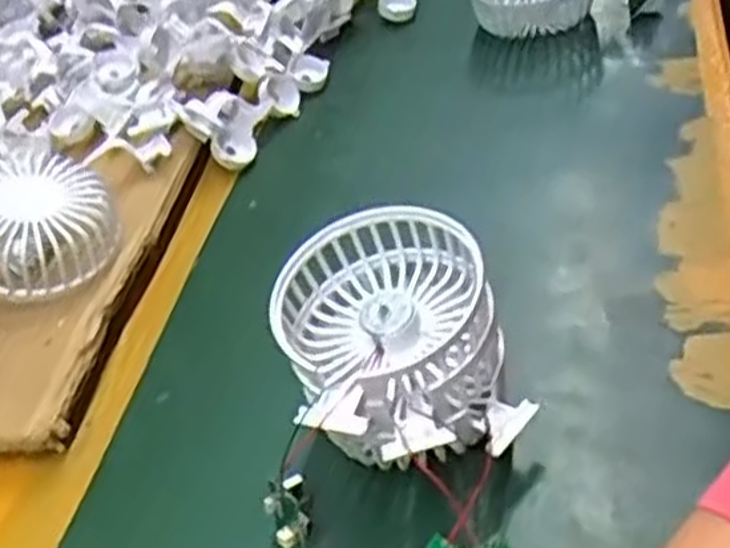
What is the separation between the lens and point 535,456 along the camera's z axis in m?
0.41

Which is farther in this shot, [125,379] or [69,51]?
[69,51]

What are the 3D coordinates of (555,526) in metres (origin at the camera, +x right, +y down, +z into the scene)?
(0.075, 0.099, 0.363)

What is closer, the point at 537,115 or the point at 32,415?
the point at 32,415

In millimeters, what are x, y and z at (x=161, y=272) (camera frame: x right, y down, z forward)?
(-117, -1, 537)

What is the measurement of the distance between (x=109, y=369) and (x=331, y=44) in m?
0.35

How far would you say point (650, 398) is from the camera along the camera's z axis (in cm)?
39.9

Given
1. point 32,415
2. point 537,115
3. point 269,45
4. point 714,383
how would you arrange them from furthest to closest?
point 269,45 > point 537,115 > point 32,415 > point 714,383

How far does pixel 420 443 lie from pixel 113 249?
9.52 inches

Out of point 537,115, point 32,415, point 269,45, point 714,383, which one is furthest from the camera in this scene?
point 269,45

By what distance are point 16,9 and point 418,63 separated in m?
0.35

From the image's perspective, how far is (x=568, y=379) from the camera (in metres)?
0.42

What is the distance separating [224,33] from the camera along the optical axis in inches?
25.23

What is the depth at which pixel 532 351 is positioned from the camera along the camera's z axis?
43.4cm

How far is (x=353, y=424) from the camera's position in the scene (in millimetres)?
348

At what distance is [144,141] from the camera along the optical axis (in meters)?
0.58

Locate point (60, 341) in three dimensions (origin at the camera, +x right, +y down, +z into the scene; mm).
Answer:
(-155, 34, 476)

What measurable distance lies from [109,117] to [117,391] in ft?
0.74

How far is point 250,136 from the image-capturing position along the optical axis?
2.050 feet

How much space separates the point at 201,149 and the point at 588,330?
0.29 m

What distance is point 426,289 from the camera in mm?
430

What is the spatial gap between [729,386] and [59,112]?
46.2 centimetres

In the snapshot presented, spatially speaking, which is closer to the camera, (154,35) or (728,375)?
(728,375)
